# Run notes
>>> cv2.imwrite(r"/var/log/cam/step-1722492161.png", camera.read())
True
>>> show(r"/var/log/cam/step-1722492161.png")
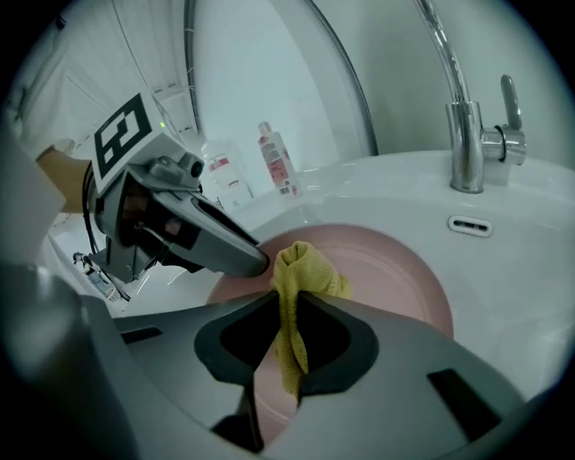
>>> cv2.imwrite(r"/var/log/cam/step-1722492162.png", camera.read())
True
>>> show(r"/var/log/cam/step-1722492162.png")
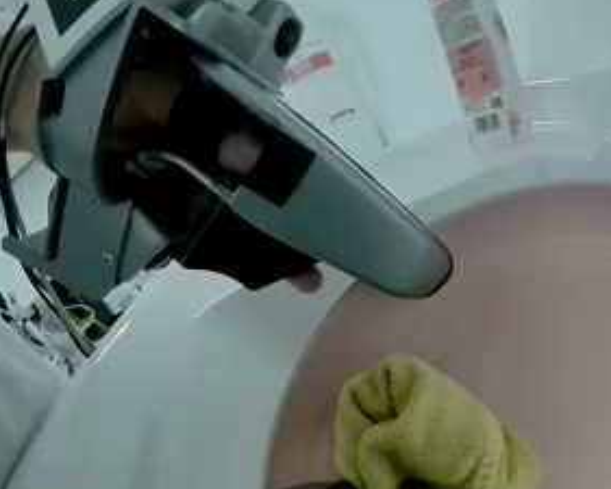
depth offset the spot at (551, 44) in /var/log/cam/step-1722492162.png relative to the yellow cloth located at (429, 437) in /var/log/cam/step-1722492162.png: 208 mm
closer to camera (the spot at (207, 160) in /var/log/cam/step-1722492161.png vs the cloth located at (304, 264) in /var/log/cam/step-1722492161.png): The cloth located at (304, 264) in /var/log/cam/step-1722492161.png
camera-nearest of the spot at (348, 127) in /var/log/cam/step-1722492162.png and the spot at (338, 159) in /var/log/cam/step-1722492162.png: The spot at (338, 159) in /var/log/cam/step-1722492162.png
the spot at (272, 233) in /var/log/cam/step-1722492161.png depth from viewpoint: 281 mm
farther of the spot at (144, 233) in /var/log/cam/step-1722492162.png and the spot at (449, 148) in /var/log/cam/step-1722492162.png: The spot at (449, 148) in /var/log/cam/step-1722492162.png
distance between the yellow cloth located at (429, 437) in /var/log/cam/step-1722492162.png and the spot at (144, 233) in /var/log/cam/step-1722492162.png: 122 mm
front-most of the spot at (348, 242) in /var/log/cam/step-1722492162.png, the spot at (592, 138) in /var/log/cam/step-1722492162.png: The spot at (348, 242) in /var/log/cam/step-1722492162.png
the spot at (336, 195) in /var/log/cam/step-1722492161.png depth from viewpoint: 235 mm
